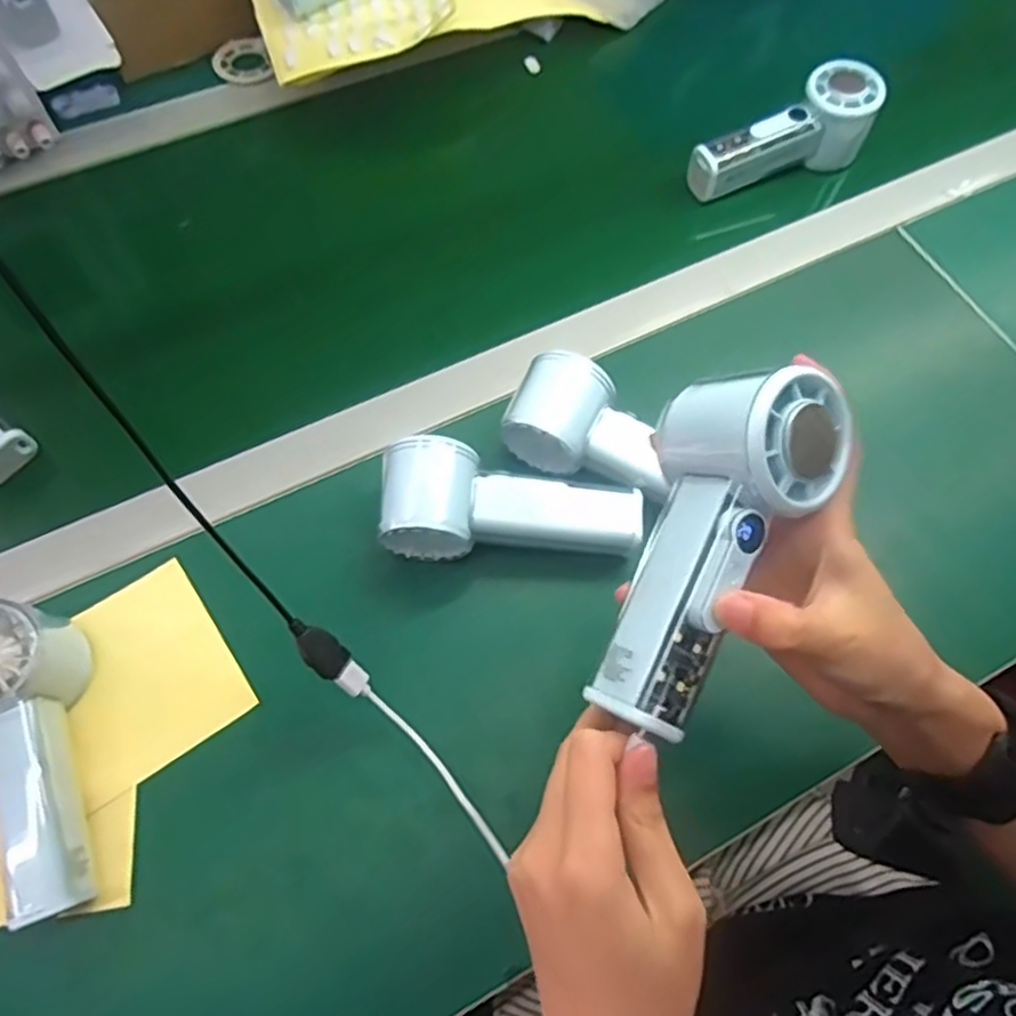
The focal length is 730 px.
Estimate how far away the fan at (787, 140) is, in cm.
57.3
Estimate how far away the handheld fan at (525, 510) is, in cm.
42.4
